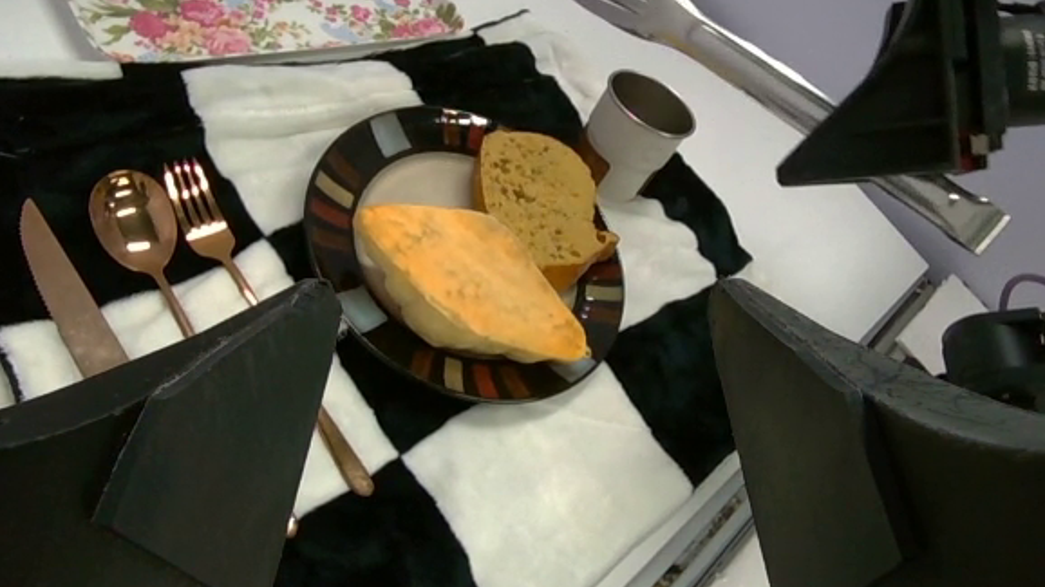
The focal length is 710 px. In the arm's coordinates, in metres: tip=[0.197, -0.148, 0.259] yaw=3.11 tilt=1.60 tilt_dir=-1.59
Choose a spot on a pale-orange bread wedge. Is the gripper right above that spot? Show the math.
Pale-orange bread wedge: at (467, 288)
Going straight down, the gripper lands at: (285, 573)
Offset right in the picture ≈ 0.058 m
Offset up in the picture ≈ 0.146 m
Picture right, in the arm's axes = (cos(yaw), sin(yaw)) = (cos(3.11), sin(3.11)) = (-1.000, 0.032)
Picture up, in the arm's axes = (-sin(yaw), cos(yaw)) = (-0.032, -1.000)
Move = offset right × picture right + offset up × picture up = 0.058 × (-1.000, 0.032) + 0.146 × (-0.032, -1.000) = (-0.063, -0.144) m
Goal = tip + move = (0.197, -0.148) + (-0.063, -0.144) = (0.134, -0.292) m
Distance to move = √((-0.063)² + (-0.144)²) = 0.157 m
Lined up (within 0.02 m)? 0.157 ≥ 0.02, so no
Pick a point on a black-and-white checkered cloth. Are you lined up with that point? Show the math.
Black-and-white checkered cloth: at (503, 508)
Going straight down, the gripper lands at: (285, 573)
Offset right in the picture ≈ 0.106 m
Offset up in the picture ≈ 0.045 m
Picture right, in the arm's axes = (cos(yaw), sin(yaw)) = (cos(3.11), sin(3.11)) = (-1.000, 0.032)
Picture up, in the arm's axes = (-sin(yaw), cos(yaw)) = (-0.032, -1.000)
Move = offset right × picture right + offset up × picture up = 0.106 × (-1.000, 0.032) + 0.045 × (-0.032, -1.000) = (-0.107, -0.042) m
Goal = tip + move = (0.197, -0.148) + (-0.107, -0.042) = (0.090, -0.190) m
Distance to move = √((-0.107)² + (-0.042)²) = 0.115 m
Lined up (within 0.02 m)? 0.115 ≥ 0.02, so no
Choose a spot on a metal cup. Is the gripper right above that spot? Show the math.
Metal cup: at (637, 125)
Going straight down, the gripper lands at: (285, 573)
Offset right in the picture ≈ 0.166 m
Offset up in the picture ≈ 0.304 m
Picture right, in the arm's axes = (cos(yaw), sin(yaw)) = (cos(3.11), sin(3.11)) = (-1.000, 0.032)
Picture up, in the arm's axes = (-sin(yaw), cos(yaw)) = (-0.032, -1.000)
Move = offset right × picture right + offset up × picture up = 0.166 × (-1.000, 0.032) + 0.304 × (-0.032, -1.000) = (-0.176, -0.299) m
Goal = tip + move = (0.197, -0.148) + (-0.176, -0.299) = (0.021, -0.447) m
Distance to move = √((-0.176)² + (-0.299)²) = 0.347 m
Lined up (within 0.02 m)? 0.347 ≥ 0.02, so no
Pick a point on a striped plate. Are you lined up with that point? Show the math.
Striped plate: at (407, 156)
Going straight down, the gripper lands at: (285, 573)
Offset right in the picture ≈ 0.019 m
Offset up in the picture ≈ 0.264 m
Picture right, in the arm's axes = (cos(yaw), sin(yaw)) = (cos(3.11), sin(3.11)) = (-1.000, 0.032)
Picture up, in the arm's axes = (-sin(yaw), cos(yaw)) = (-0.032, -1.000)
Move = offset right × picture right + offset up × picture up = 0.019 × (-1.000, 0.032) + 0.264 × (-0.032, -1.000) = (-0.027, -0.263) m
Goal = tip + move = (0.197, -0.148) + (-0.027, -0.263) = (0.170, -0.411) m
Distance to move = √((-0.027)² + (-0.263)²) = 0.264 m
Lined up (within 0.02 m)? 0.264 ≥ 0.02, so no
